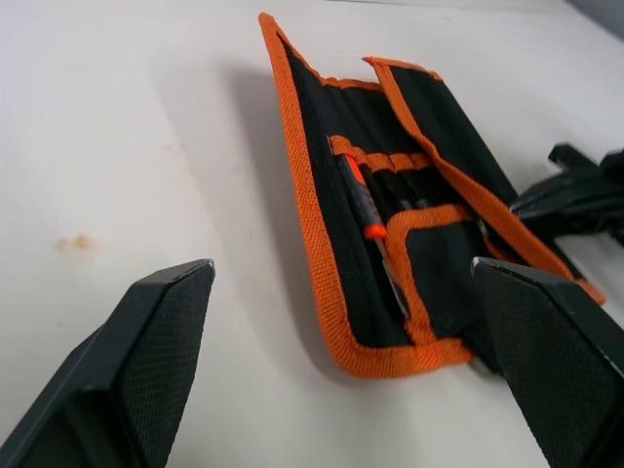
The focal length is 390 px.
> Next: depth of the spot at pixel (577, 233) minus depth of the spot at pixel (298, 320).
About 5.8 centimeters
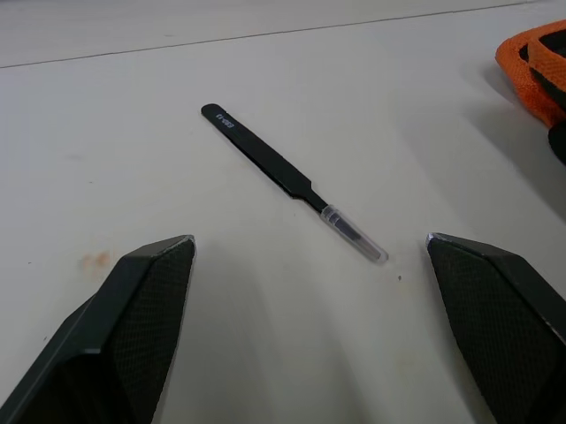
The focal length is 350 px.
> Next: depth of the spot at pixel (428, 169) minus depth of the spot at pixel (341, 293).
About 3.2 centimeters
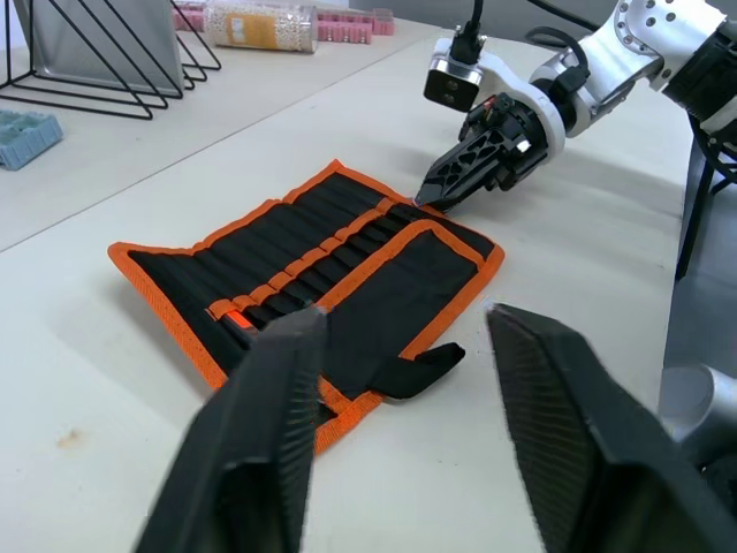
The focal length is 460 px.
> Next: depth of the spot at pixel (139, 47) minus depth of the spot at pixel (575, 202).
About 8.2 centimeters
